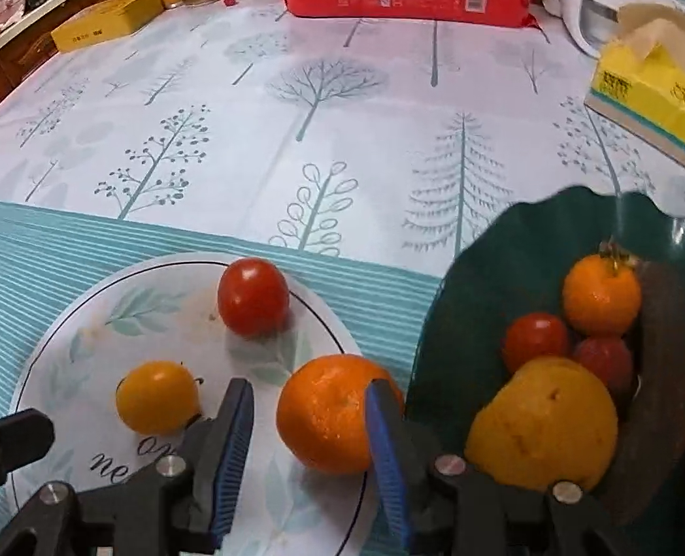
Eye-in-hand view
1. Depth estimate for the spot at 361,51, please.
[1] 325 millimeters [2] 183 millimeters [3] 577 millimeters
1
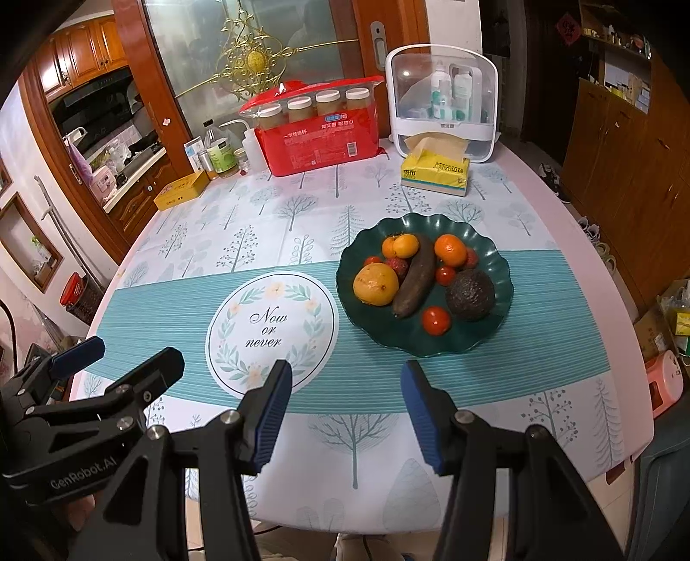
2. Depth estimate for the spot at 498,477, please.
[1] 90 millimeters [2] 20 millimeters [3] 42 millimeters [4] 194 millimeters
4
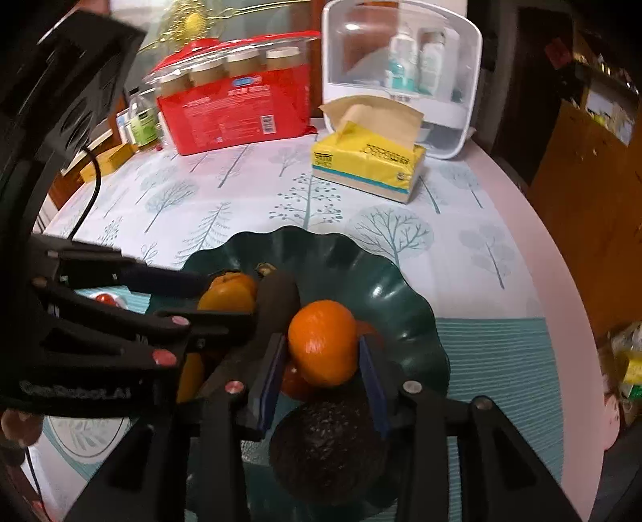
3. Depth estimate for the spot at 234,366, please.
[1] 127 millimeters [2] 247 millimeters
1
